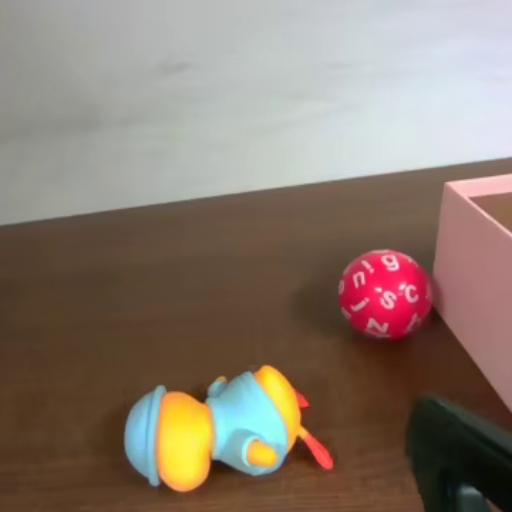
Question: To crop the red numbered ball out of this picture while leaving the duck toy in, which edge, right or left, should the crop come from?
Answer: right

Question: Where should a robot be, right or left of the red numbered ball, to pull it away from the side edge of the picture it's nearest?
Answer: left

